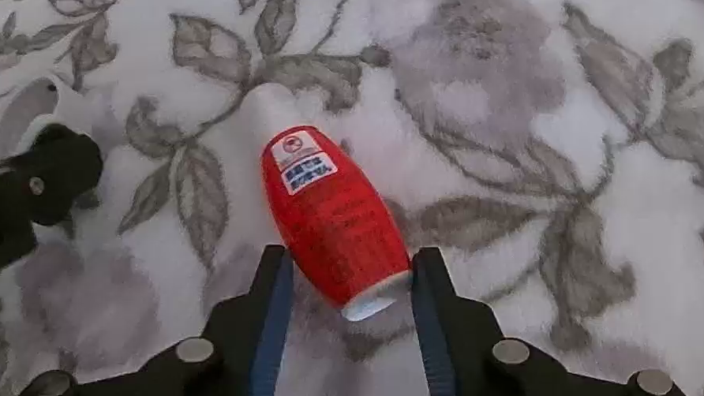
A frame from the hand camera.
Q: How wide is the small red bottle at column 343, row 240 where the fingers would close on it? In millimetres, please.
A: About 27 millimetres
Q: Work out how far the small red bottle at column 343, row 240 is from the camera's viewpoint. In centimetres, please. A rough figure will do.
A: About 12 centimetres
